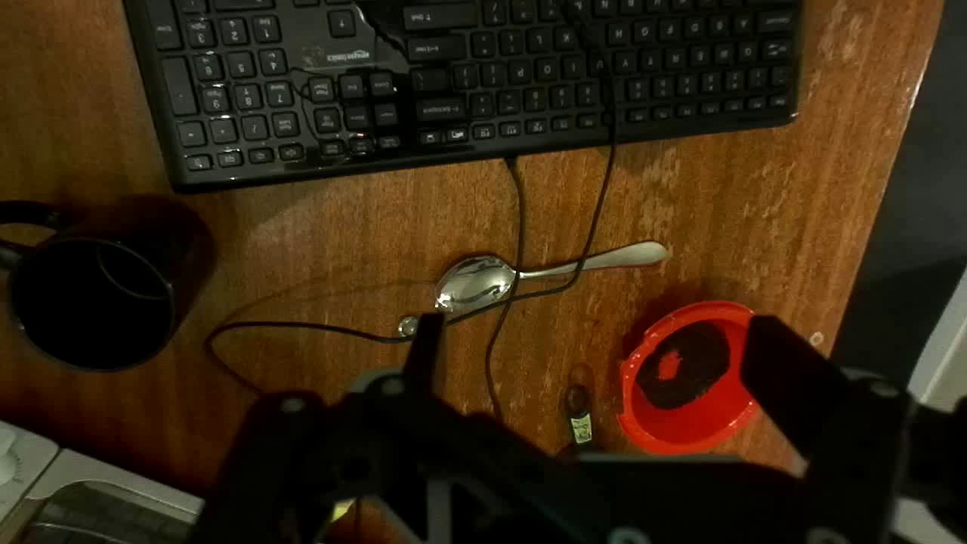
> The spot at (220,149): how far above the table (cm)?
1.5
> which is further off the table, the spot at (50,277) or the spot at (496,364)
spot at (50,277)
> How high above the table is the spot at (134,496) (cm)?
2.4
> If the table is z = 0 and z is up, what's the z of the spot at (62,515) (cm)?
3.7
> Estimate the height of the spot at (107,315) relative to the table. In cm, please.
3.7
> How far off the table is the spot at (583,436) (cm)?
3.7
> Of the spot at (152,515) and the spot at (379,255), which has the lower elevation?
spot at (379,255)
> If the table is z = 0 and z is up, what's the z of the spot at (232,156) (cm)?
1.5
